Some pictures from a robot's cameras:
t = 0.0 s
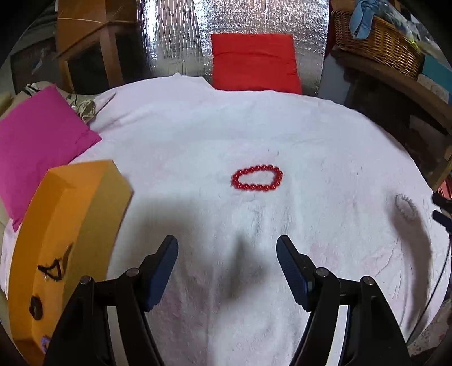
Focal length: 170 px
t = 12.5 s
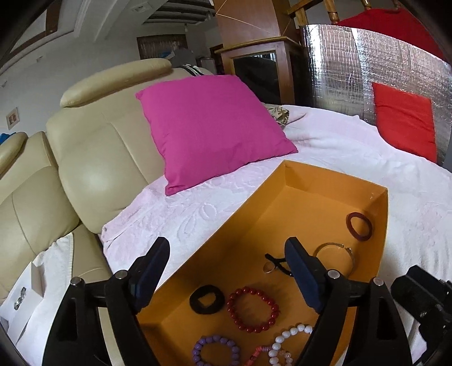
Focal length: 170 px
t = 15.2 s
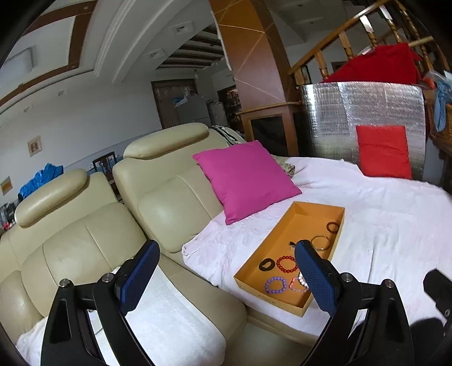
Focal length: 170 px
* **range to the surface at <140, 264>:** 8.5cm
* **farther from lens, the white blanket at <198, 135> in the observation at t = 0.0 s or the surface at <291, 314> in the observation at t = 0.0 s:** the white blanket at <198, 135> in the observation at t = 0.0 s
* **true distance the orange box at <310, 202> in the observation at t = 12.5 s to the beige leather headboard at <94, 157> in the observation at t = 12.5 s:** 54.8cm
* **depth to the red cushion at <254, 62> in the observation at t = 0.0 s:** 59.4cm
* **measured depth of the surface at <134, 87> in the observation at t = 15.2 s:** 342.4cm
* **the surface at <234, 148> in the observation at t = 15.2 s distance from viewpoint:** 82.7cm
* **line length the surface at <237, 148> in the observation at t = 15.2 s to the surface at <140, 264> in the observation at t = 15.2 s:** 79.1cm
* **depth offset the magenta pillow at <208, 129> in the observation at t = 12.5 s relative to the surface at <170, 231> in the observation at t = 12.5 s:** 8.6cm
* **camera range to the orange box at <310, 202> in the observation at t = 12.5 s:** 28.3cm
